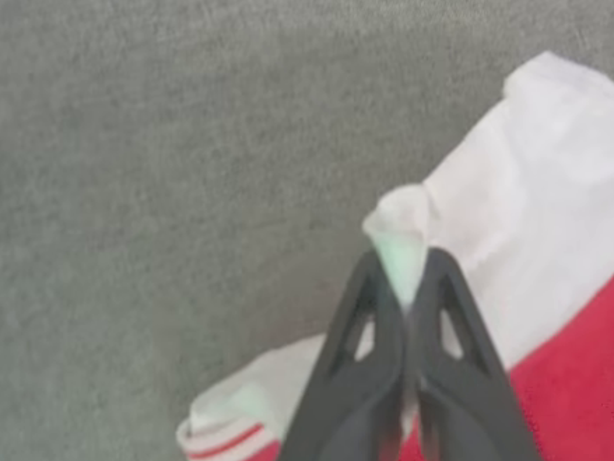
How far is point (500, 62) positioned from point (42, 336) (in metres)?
0.151

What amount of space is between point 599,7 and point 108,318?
18.0 cm

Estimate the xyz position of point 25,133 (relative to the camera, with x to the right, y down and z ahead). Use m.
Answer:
(-0.073, -0.026, 0.192)

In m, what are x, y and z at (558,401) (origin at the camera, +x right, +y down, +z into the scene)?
(0.080, 0.055, 0.217)

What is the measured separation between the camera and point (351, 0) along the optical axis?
20.4cm

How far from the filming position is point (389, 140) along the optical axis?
0.203 meters

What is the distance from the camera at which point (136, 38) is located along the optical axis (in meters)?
0.196

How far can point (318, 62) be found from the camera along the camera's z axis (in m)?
0.202

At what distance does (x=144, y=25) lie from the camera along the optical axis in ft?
0.646

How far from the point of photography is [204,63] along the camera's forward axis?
0.198 m

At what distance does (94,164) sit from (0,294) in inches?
1.55

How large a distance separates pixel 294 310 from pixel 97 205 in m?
0.059

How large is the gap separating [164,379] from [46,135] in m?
0.071

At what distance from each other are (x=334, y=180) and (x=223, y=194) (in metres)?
0.031

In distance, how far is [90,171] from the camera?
0.193 m

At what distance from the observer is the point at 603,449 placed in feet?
0.712

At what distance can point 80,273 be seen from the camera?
0.627 ft

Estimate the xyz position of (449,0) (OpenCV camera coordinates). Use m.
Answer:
(0.045, -0.073, 0.209)
